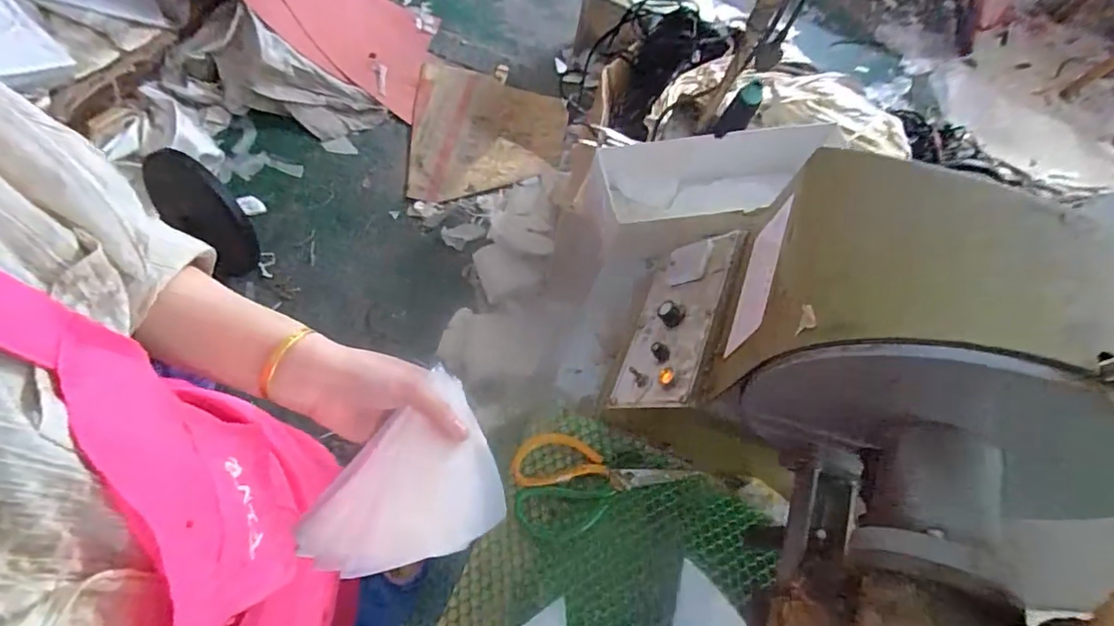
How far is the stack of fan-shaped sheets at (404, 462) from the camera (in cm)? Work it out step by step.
Edge pixels: (457, 379), (301, 556)
Real size parallel to the image plane: about 16.1 cm
Size in the image = sqrt((457 - 301)^2 + (556 - 379)^2) = 236 px
Focal length: about 540 px
Depth = focal length * real size / size in the image = 540 * 16.1 / 236 = 36.8 cm
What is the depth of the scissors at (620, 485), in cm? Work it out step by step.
Edge pixels: (535, 433), (734, 490)
Real size parallel to the image plane: about 22.0 cm
Size in the image = sqrt((734 - 535)^2 + (490 - 433)^2) = 207 px
Depth = focal length * real size / size in the image = 540 * 22.0 / 207 = 57.4 cm
